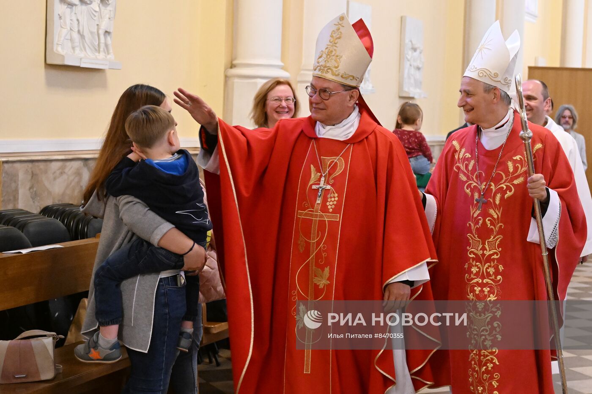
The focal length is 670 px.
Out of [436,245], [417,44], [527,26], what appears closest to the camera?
[436,245]

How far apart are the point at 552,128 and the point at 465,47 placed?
19.3ft

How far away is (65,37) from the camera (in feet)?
14.7

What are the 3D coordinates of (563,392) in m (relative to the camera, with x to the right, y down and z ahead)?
(1.15, 0.84, 2.86)

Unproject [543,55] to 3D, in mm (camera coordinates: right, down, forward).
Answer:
(5461, -3134, 14742)

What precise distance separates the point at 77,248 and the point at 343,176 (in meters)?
1.29

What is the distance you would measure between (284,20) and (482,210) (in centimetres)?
405

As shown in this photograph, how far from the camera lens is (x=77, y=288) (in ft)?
10.2

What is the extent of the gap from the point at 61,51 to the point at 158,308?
8.54 feet

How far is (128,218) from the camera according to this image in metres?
2.46

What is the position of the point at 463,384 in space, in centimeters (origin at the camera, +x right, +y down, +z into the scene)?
(77, 86, 307)

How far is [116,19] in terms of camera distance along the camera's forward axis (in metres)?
4.99

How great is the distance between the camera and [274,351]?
291 centimetres

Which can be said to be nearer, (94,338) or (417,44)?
(94,338)

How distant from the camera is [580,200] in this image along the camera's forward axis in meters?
3.13

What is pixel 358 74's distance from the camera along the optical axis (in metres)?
2.89

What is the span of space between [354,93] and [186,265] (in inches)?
40.6

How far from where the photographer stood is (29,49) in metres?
4.32

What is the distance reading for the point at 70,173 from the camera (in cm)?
470

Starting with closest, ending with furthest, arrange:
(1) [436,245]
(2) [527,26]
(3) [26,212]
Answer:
(1) [436,245], (3) [26,212], (2) [527,26]

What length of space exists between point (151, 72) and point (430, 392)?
321cm

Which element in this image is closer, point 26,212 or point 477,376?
point 477,376
